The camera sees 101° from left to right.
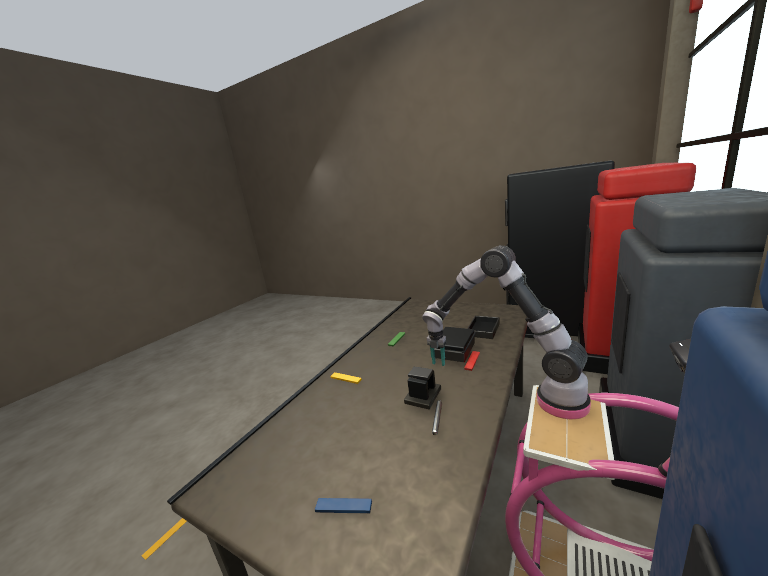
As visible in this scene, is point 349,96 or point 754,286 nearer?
point 754,286

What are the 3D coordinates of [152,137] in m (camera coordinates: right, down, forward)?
(-3.687, -2.397, 5.027)

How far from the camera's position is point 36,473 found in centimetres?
263.8

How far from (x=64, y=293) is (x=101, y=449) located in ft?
8.545

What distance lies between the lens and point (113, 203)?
182.00 inches

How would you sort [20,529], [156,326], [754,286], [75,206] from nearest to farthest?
[754,286] < [20,529] < [75,206] < [156,326]

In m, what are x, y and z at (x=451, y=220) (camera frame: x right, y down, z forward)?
(0.981, -0.981, 4.586)

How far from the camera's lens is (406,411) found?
5.109 ft

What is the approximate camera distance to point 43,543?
2029mm

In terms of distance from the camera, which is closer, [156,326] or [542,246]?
[542,246]

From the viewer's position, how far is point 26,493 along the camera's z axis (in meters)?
2.445

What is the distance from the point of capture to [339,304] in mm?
5716

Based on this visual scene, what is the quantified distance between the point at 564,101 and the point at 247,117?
5139mm

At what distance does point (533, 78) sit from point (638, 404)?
382.6 centimetres

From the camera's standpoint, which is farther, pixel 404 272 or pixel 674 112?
pixel 404 272

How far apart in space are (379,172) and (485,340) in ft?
11.708

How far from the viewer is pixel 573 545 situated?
55.07 inches

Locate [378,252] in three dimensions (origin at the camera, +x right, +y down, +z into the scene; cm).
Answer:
(-9.3, -60.3, 535.8)

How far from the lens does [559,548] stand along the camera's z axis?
57.60 inches

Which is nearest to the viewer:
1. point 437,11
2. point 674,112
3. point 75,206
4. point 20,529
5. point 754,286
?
point 754,286

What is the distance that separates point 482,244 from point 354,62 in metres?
3.183

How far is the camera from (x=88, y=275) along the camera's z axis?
4407 millimetres

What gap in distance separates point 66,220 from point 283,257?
10.372ft
